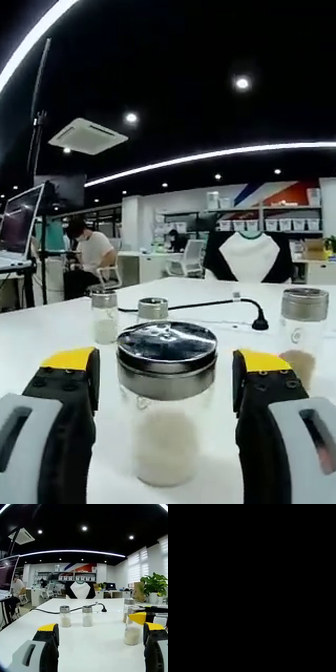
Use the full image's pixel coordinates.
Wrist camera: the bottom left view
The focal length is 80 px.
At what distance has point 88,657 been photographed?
0.501 feet

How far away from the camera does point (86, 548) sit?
3821mm

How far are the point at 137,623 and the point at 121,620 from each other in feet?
0.725

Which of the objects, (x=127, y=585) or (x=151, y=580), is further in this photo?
(x=127, y=585)

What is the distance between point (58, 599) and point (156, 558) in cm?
303.6

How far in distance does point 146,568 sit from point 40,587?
4.792 metres

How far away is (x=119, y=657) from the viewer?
13.4 centimetres

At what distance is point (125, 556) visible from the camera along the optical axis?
377.3 cm

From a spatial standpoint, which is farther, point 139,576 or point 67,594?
point 139,576

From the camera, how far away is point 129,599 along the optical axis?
0.329m

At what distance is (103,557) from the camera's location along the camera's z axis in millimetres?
4881

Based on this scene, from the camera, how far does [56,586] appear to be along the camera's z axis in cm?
418.2

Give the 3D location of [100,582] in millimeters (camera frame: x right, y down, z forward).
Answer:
(1044, -360, 5111)

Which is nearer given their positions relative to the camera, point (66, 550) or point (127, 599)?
point (127, 599)

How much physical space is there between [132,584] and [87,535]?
2.990m

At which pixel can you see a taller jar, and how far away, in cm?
[129, 609], 18.7 cm

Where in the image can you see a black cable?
(104, 610)

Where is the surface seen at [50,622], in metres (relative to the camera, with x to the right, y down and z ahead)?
(-0.177, 0.167, 0.357)

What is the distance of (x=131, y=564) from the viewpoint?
3.440 meters
